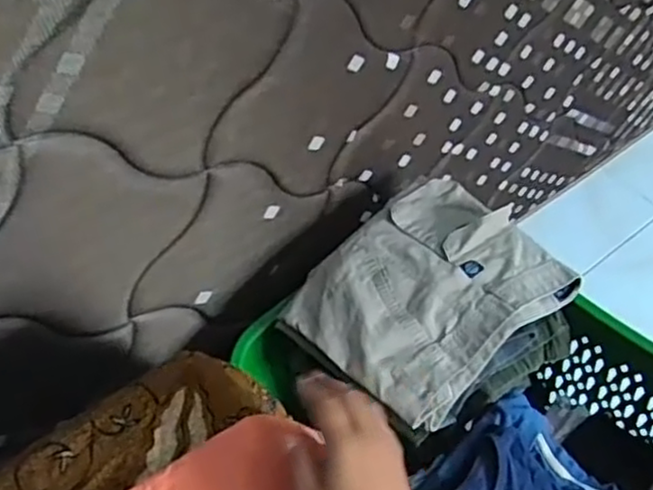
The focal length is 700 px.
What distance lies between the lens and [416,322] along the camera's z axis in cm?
83.3

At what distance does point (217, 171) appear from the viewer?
83.4 cm

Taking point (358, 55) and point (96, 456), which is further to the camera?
point (358, 55)

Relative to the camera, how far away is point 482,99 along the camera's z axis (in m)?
1.07

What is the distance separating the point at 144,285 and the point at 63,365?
13.3 centimetres

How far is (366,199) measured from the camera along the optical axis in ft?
3.42

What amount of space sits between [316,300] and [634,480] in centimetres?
54.5

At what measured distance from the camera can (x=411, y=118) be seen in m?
1.00

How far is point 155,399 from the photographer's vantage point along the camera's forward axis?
59.2 centimetres

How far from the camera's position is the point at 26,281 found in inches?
29.60

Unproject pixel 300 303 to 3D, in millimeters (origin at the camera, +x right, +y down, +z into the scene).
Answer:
(-28, 77, 877)

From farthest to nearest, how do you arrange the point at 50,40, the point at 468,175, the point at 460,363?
the point at 468,175 > the point at 460,363 > the point at 50,40

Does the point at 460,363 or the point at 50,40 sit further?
the point at 460,363

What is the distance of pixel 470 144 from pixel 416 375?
1.541ft

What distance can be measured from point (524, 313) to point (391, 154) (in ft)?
1.04

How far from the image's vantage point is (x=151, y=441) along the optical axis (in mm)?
569

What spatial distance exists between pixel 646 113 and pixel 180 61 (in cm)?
109.2

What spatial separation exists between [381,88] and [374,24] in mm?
92

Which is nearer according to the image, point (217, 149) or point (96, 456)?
point (96, 456)

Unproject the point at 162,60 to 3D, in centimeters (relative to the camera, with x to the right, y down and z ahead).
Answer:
(-14.7, -16.6, 70.3)

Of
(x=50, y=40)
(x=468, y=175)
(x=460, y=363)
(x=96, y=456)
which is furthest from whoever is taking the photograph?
(x=468, y=175)

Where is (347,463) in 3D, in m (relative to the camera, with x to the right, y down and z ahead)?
(0.016, 0.154, 0.475)

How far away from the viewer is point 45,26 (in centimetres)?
63.0
